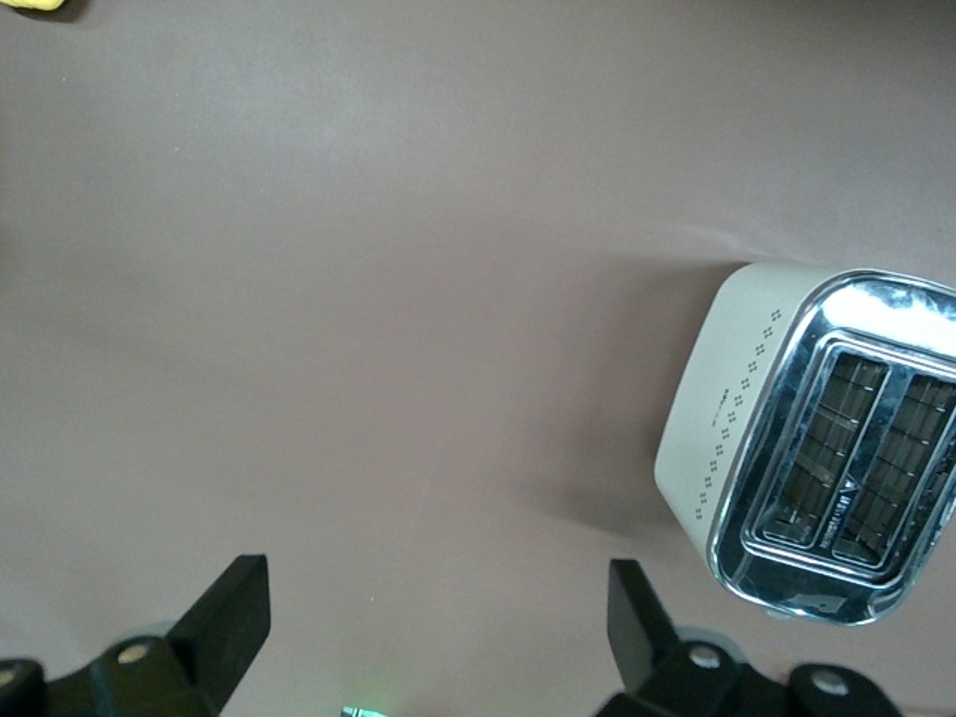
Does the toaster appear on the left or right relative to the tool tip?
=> right
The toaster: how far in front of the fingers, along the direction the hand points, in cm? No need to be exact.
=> 25 cm
